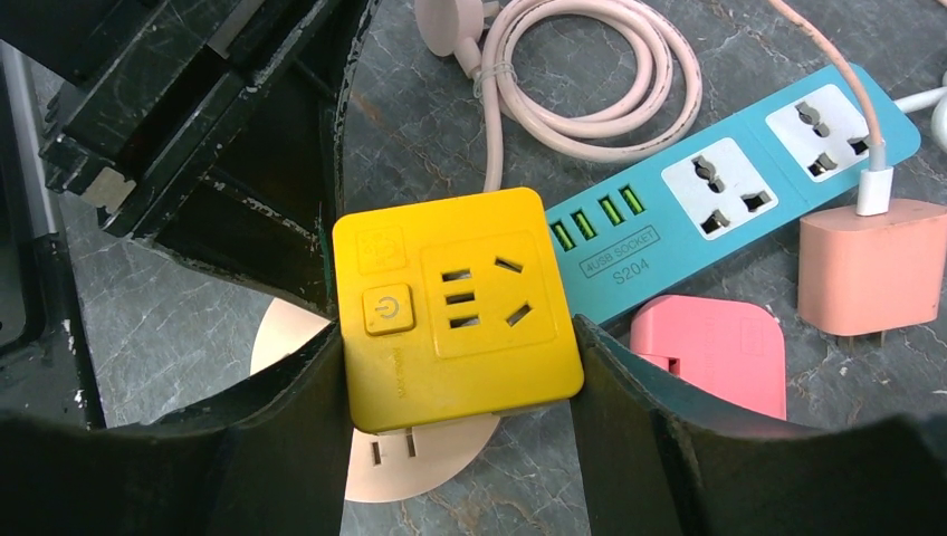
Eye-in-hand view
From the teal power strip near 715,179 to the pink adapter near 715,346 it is 6.6 centimeters.
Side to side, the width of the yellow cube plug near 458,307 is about 5.8 centimeters.
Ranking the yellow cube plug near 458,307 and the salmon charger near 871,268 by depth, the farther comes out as the salmon charger.
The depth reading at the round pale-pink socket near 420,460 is 17.6 centimeters.
